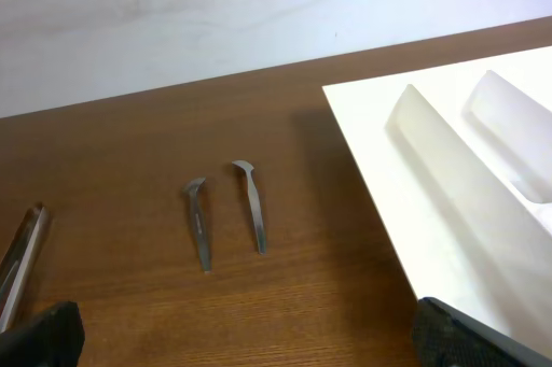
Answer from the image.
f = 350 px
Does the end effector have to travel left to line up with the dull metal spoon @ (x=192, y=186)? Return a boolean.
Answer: true
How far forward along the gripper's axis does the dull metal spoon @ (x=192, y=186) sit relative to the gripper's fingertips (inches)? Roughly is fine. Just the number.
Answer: 11
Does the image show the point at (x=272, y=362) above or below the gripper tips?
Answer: below
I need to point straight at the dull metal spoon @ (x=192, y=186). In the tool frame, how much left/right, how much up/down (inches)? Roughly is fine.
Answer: 2 left; 3 down
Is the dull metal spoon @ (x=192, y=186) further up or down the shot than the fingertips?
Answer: up
